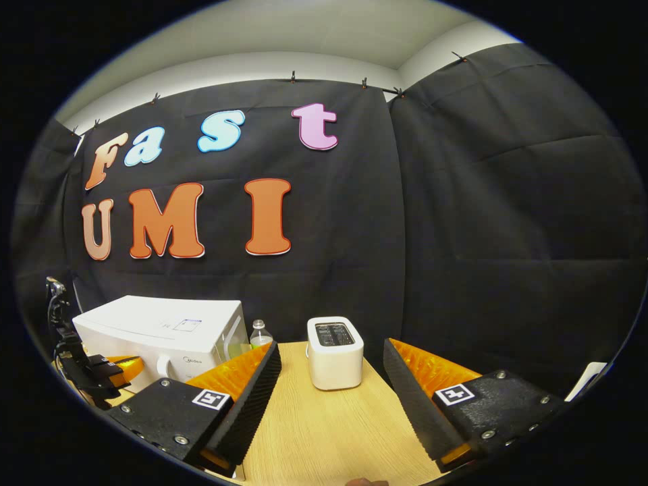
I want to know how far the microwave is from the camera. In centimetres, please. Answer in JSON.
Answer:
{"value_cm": 30.6}
